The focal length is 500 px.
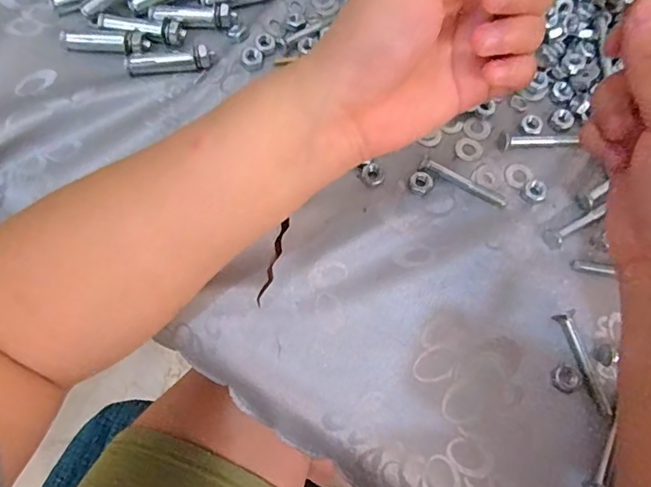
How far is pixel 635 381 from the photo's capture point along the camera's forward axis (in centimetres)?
21.0

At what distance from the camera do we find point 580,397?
25.9 centimetres

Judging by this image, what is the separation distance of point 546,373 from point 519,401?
2.1 cm

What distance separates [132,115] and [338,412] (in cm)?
21.1

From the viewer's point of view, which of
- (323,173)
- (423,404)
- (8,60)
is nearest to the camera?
(323,173)

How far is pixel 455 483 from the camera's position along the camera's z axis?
24.4cm

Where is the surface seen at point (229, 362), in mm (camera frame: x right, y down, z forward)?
(-50, 62, 262)

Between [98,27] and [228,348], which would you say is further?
[98,27]

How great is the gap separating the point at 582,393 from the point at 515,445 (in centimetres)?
4.5

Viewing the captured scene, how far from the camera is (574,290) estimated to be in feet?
0.912

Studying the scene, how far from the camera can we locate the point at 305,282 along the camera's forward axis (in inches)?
10.74

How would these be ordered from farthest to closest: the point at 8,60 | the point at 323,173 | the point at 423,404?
1. the point at 8,60
2. the point at 423,404
3. the point at 323,173

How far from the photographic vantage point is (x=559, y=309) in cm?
27.4

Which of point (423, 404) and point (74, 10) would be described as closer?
point (423, 404)

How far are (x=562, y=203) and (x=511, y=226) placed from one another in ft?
0.116

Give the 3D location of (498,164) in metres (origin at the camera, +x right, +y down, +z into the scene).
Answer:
(0.105, -0.047, 0.303)

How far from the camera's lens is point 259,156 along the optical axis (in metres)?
0.204

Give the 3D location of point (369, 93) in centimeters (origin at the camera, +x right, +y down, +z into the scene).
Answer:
(1.7, -5.9, 19.6)

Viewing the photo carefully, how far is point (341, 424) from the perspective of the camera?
25.3 cm

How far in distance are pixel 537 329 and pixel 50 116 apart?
11.89 inches

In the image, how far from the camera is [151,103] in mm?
305

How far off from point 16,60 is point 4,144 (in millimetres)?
64

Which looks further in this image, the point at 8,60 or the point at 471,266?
the point at 8,60
